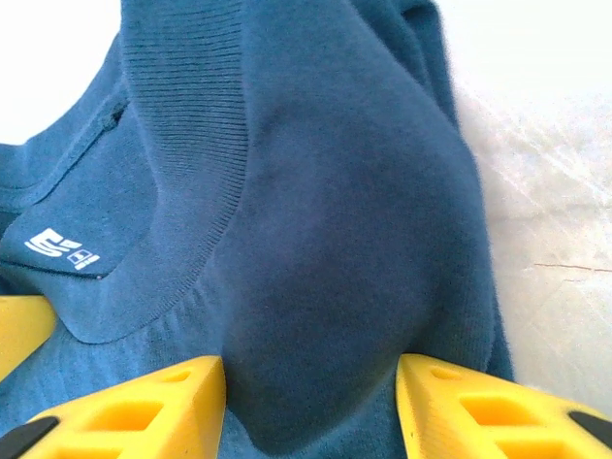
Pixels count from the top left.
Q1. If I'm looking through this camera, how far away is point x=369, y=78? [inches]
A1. around 3.1 inches

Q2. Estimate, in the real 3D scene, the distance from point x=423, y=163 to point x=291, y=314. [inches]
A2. around 1.7 inches

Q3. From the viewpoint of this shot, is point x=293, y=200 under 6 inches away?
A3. yes

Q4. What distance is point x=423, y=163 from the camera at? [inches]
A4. around 3.1 inches

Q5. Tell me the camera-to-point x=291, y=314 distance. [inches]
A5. around 3.4 inches

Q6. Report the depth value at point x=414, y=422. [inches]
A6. around 3.1 inches

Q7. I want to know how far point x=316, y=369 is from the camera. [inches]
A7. around 3.4 inches

